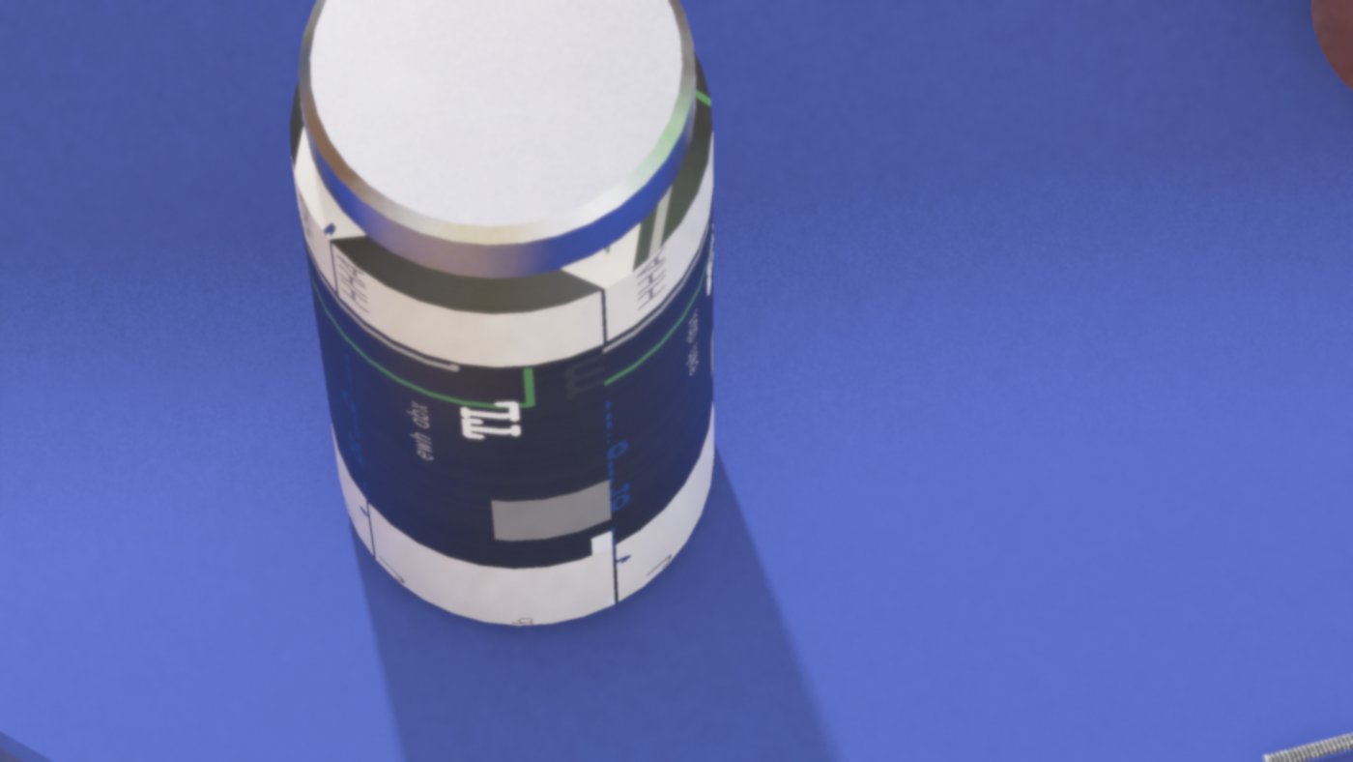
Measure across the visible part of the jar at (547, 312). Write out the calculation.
True size ≈ 6.4 cm
Opposite edges: (315, 312), (712, 312)
Apparent size = 712 - 315 = 397 px
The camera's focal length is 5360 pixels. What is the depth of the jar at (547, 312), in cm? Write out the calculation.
Distance = focal length * true size / apparent size = 5360 * 6.4 / 397 = 86.4 cm
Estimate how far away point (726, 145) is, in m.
0.96
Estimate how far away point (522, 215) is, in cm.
79.5
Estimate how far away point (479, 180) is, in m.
0.80
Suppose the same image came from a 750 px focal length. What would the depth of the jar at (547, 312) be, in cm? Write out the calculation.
Distance = focal length * true size / apparent size = 750 * 6.4 / 397 = 12.1 cm
